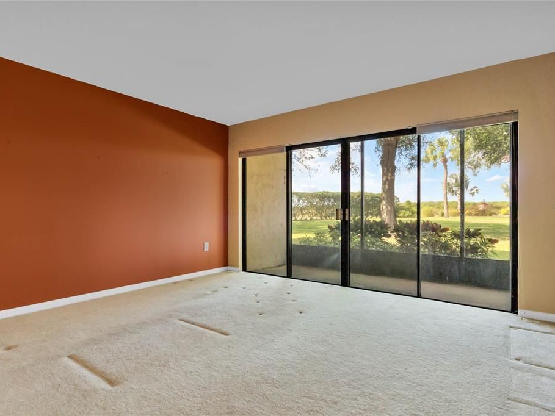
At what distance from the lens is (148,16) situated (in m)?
2.28

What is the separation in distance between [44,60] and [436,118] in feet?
12.8

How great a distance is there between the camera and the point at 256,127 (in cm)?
487

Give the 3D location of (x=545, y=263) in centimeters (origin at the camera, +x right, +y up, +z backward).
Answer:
(241, -50, -284)

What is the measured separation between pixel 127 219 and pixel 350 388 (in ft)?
10.4

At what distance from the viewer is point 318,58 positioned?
2913mm

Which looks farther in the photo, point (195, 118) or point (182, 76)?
point (195, 118)

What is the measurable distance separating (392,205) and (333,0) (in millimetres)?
2362

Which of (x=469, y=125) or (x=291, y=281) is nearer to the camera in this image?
(x=469, y=125)

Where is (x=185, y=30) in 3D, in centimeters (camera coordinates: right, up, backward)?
(-72, 138, -245)

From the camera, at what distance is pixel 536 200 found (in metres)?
2.86

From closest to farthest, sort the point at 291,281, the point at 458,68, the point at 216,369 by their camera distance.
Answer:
the point at 216,369 → the point at 458,68 → the point at 291,281

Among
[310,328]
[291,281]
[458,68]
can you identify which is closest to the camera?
[310,328]

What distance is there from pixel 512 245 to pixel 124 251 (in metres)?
4.19

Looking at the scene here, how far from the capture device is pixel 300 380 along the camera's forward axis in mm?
1825

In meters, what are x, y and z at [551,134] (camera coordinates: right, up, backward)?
(2.44, 0.66, -2.81)

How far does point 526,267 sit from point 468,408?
1977 millimetres

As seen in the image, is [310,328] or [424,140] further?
[424,140]

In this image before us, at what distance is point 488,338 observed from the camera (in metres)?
2.42

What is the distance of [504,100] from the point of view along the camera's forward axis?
301 centimetres

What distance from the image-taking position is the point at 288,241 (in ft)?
15.2

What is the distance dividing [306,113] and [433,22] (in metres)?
2.13

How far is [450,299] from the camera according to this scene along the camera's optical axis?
3.39m
